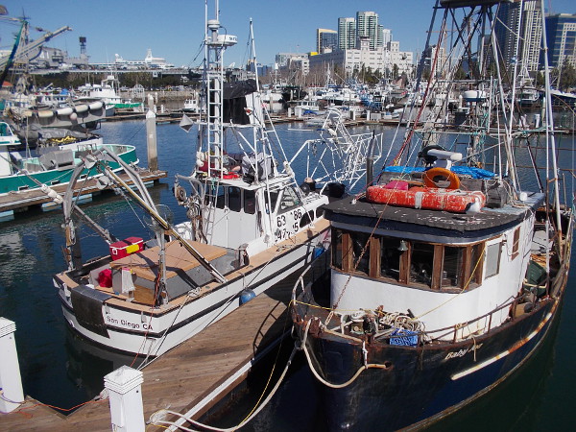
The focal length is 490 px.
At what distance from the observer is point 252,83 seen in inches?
623

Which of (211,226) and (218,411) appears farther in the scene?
(211,226)

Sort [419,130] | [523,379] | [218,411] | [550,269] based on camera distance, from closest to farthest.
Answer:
[218,411] < [523,379] < [550,269] < [419,130]

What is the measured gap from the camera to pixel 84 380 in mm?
12641

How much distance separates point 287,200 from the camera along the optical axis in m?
16.9

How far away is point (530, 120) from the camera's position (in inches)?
2402

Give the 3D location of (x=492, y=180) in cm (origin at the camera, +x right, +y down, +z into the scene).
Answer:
(455, -78, 1078)

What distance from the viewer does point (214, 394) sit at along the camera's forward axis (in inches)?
400

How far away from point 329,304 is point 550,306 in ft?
18.6

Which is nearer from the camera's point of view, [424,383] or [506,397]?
[424,383]

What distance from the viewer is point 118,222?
27.1 metres

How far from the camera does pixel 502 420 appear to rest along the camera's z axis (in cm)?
1116

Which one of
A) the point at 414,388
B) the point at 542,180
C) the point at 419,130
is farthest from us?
the point at 542,180

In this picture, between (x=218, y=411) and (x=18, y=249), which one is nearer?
(x=218, y=411)

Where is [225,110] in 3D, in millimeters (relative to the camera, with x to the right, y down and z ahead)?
(-2040, -3411, 15742)

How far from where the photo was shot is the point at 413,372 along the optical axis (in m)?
8.64

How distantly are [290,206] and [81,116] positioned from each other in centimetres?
3613

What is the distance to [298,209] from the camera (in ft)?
55.1

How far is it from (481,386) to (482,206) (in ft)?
12.8

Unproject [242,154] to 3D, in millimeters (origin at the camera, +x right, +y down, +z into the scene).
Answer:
(-1630, -2214, 17344)

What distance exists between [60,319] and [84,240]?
7.93 metres

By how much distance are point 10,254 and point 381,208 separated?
19.8 meters

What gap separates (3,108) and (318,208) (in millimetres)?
35646
